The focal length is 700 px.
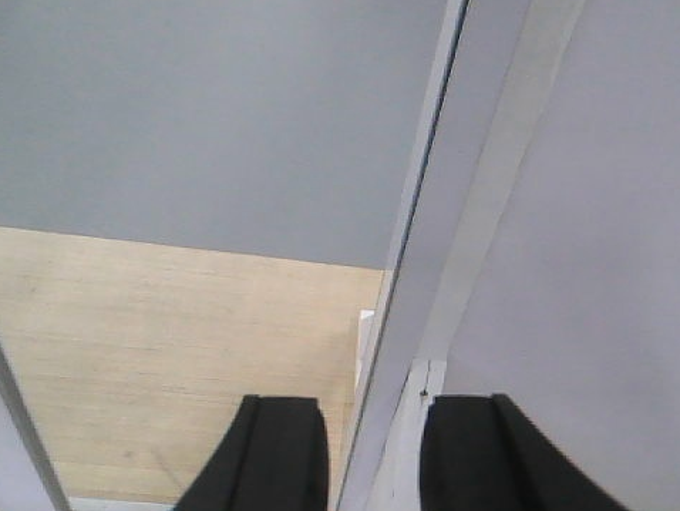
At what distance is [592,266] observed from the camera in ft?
1.759

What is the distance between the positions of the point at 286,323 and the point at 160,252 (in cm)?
30.4

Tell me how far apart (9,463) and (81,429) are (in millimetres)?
326

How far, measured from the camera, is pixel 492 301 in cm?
56.9

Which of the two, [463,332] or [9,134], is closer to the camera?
[463,332]

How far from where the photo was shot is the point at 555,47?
0.398 metres

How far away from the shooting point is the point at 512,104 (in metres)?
0.426

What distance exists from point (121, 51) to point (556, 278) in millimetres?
1720

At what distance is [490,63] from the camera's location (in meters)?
0.399

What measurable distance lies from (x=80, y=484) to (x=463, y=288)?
0.808 m

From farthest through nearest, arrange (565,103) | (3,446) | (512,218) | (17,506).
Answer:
(17,506)
(3,446)
(512,218)
(565,103)

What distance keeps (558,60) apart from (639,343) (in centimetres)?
30.6

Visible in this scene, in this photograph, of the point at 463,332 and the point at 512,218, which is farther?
the point at 463,332

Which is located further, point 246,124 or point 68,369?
point 246,124

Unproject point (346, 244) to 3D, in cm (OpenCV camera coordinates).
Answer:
(1.3, -2.5, 155.8)

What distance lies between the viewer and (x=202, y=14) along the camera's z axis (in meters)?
2.045

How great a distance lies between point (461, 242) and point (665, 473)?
44.2cm

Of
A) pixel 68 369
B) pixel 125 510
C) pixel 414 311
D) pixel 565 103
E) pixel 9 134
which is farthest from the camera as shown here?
pixel 9 134

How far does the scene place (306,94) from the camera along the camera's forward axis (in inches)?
74.84

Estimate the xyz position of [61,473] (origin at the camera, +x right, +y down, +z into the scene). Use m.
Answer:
(-0.430, 0.338, 1.129)

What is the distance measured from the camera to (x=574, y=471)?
0.093m

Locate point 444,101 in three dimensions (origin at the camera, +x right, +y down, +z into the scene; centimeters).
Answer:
(6.2, -9.1, 41.8)

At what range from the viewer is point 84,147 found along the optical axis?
5.529 ft
